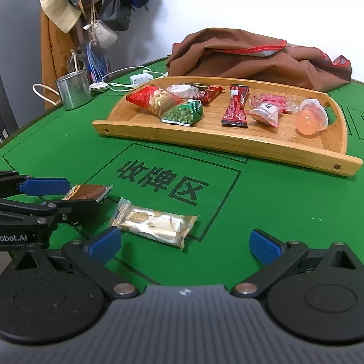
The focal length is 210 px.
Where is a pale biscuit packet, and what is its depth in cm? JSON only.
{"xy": [155, 225], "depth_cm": 16.1}
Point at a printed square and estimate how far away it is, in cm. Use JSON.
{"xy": [160, 185], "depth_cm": 21.8}
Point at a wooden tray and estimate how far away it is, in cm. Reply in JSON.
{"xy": [216, 140], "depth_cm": 23.6}
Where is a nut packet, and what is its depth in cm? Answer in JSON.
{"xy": [87, 193], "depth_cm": 17.9}
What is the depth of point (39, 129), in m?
0.416
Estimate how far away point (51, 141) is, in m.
0.344
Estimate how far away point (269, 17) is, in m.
0.599
